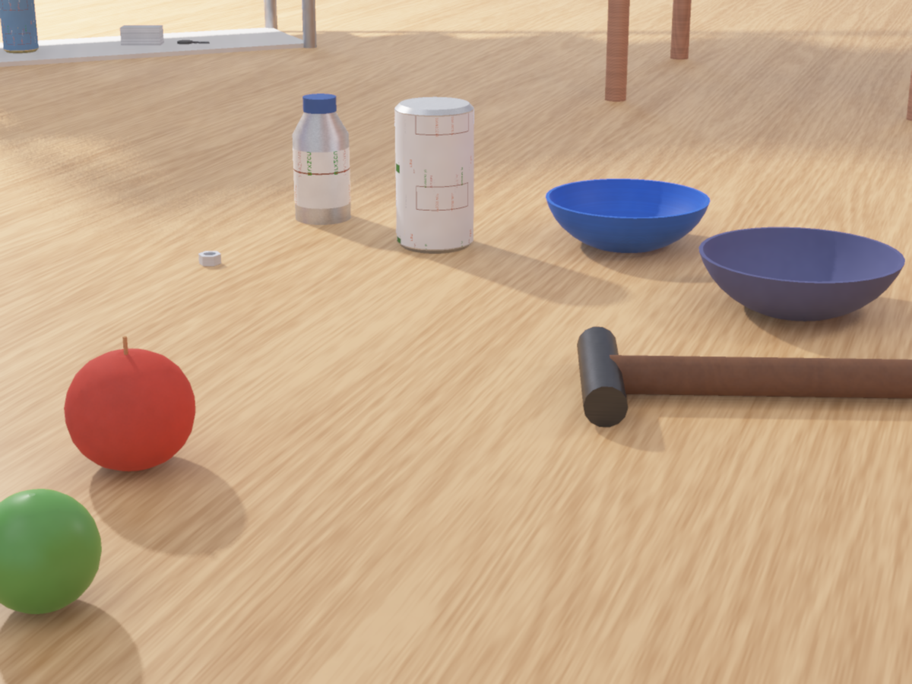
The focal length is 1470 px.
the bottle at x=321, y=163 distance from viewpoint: 130.4cm
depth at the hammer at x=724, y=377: 91.4cm
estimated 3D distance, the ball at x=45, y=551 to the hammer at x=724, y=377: 44.5cm
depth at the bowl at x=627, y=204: 131.2cm
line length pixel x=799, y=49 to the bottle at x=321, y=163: 126.3cm
